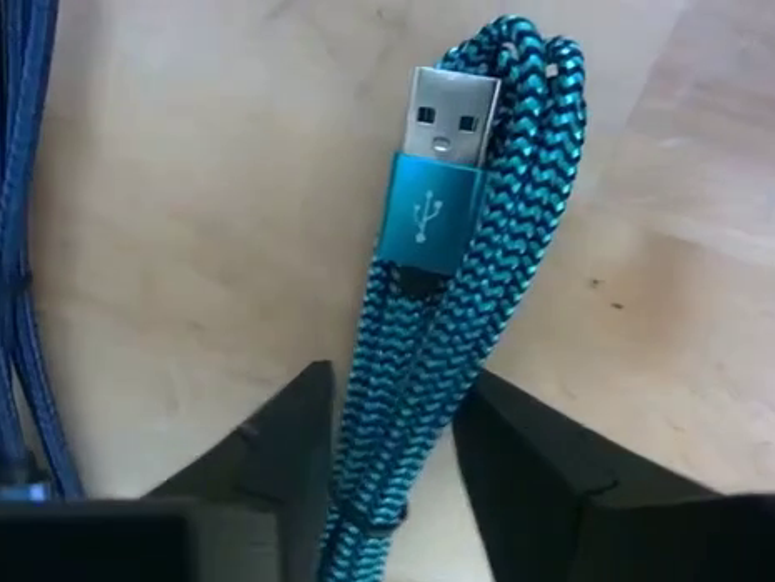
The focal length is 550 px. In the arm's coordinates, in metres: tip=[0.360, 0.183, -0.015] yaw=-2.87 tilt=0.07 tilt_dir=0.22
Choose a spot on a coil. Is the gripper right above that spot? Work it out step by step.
Coil: at (387, 419)
Where the gripper would land: (403, 390)
Error right in the image ≈ -0.003 m
Error up in the image ≈ 0.007 m, ignoring height (the point only appears below the landing spot because of the viewpoint)
Image right, in the arm's axes = (cos(yaw), sin(yaw)) = (cos(-2.87), sin(-2.87)) = (-0.963, -0.268)
Image up, in the arm's axes = (-sin(yaw), cos(yaw)) = (0.268, -0.963)
Move = error right × image right + error up × image up = -0.003 × (-0.963, -0.268) + 0.007 × (0.268, -0.963) = (0.005, -0.006) m
New position = tip + move = (0.360, 0.183) + (0.005, -0.006) = (0.365, 0.177) m
Distance to move = √(0.005² + (-0.006)²) = 0.008 m
Lined up (within 0.02 m)? 0.008 < 0.02, so yes
